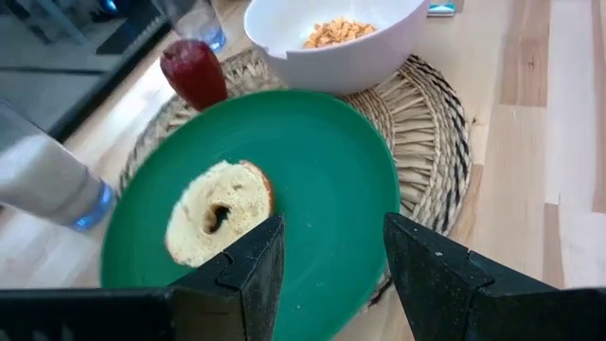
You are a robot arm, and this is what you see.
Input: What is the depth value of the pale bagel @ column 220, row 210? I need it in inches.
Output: 10.6 inches.
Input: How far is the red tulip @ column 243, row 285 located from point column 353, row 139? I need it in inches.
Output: There isn't a red tulip in this view.
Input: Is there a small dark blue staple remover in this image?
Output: Nope.
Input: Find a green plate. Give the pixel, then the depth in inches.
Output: column 312, row 170, 11.3 inches
